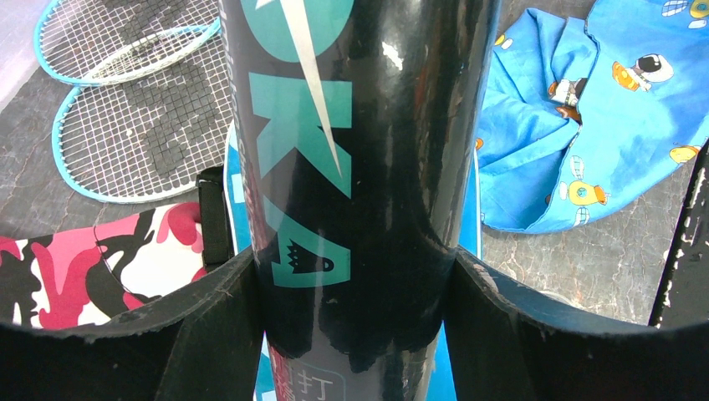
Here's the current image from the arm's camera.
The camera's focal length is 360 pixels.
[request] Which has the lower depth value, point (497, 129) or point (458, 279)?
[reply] Point (458, 279)
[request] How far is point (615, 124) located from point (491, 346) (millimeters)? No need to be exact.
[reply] 357 mm
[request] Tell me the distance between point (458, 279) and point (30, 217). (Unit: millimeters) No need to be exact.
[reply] 455 mm
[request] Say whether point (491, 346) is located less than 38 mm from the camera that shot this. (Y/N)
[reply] N
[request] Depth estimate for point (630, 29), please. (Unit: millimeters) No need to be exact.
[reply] 394 mm
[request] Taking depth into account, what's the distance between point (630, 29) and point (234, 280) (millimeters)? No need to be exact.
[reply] 492 mm
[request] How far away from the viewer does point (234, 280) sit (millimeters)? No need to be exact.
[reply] 99 mm
